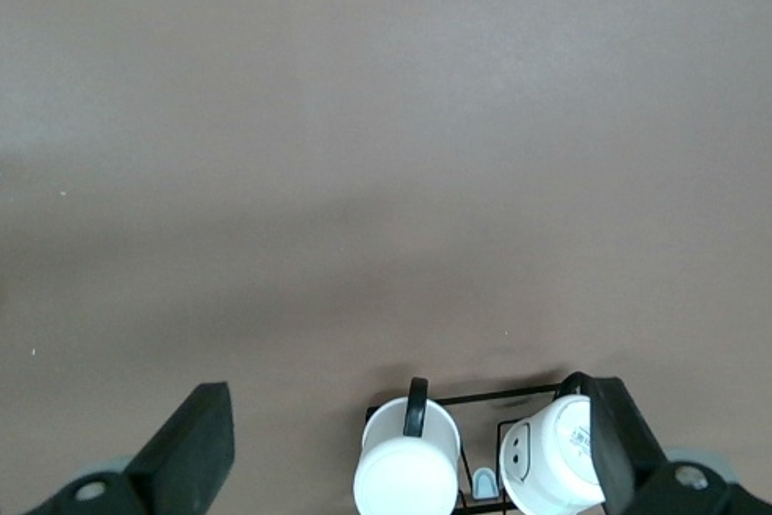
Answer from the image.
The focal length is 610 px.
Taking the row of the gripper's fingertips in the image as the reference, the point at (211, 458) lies below it.
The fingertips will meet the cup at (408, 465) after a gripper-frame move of 2 cm left, 22 cm down and 31 cm forward.
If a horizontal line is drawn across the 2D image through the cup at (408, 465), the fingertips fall above it.
